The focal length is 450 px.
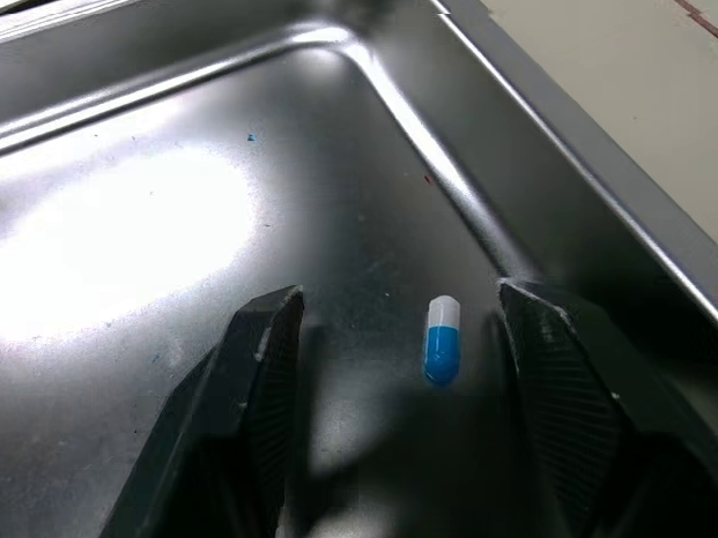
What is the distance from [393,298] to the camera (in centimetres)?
11.0

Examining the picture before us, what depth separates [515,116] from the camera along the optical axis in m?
0.105

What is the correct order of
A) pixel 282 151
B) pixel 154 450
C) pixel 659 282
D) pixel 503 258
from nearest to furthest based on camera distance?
1. pixel 154 450
2. pixel 659 282
3. pixel 503 258
4. pixel 282 151

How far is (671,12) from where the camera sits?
15.7cm

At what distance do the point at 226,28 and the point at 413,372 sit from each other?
0.124 meters

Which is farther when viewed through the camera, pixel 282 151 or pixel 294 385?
pixel 282 151

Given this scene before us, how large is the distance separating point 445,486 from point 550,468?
2.1 centimetres

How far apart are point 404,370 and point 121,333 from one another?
0.068 meters

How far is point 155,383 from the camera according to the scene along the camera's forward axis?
102 millimetres

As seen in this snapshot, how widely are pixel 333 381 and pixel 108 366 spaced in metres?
0.053

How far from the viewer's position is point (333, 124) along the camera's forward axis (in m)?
0.138

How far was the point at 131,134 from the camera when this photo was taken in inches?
5.51

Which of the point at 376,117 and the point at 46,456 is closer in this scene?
the point at 46,456

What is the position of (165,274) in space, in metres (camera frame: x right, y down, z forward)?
(-0.050, 0.001, 0.116)

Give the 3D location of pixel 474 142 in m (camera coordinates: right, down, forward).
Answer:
(0.029, -0.032, 0.114)

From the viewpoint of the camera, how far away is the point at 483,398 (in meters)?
0.098

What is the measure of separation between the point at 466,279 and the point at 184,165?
3.45 inches

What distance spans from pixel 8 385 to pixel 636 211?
14.3 cm

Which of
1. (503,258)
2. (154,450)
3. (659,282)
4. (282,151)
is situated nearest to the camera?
(154,450)

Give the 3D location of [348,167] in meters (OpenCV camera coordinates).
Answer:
(-0.003, -0.029, 0.129)

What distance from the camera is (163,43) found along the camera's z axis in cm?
14.2

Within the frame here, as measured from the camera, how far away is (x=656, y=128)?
130 mm
